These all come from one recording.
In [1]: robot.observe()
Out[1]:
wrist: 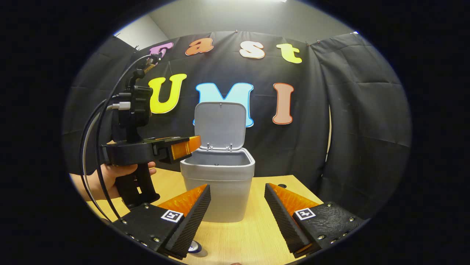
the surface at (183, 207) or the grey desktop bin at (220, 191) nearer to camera The surface at (183, 207)
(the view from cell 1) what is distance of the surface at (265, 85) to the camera ~62.1 cm
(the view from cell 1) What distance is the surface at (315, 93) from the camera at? ~63.9 cm
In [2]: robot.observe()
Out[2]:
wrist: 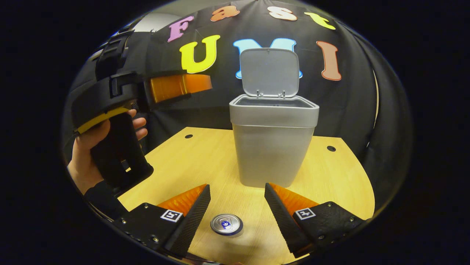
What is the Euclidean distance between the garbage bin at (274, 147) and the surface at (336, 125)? ~62.6 cm
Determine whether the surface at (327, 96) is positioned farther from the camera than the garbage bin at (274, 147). Yes
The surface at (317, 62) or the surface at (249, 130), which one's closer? The surface at (249, 130)
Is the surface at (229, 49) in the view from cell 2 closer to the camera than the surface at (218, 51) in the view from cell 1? Yes
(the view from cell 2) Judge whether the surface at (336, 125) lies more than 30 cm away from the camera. Yes
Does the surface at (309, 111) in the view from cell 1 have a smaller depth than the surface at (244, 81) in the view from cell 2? No
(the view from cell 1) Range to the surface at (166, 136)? ~64.4 cm
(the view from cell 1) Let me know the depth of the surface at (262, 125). ~66.2 cm
